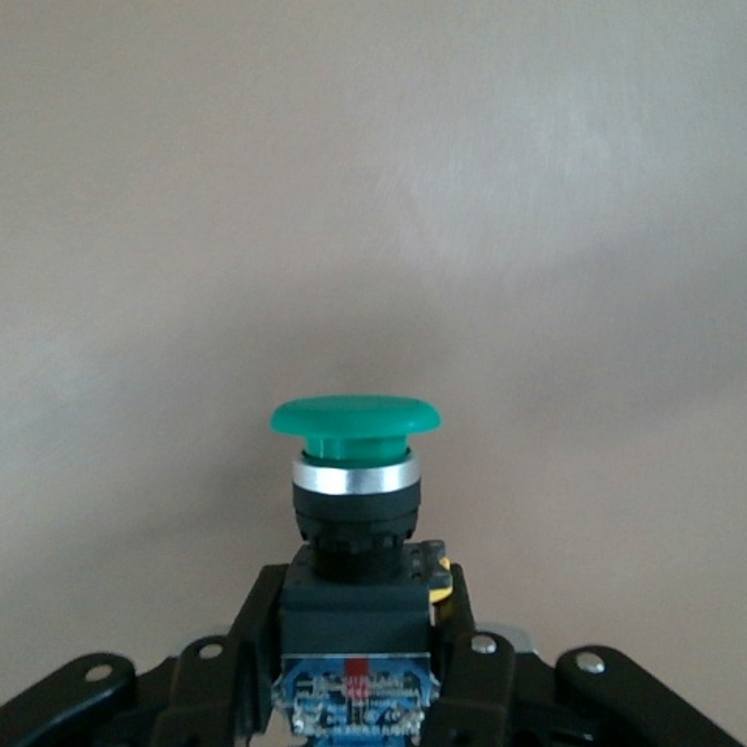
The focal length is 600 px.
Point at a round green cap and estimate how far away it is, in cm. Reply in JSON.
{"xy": [354, 428], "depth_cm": 14.1}
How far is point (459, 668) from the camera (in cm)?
10.9
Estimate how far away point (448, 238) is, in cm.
25.8
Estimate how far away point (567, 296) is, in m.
0.262
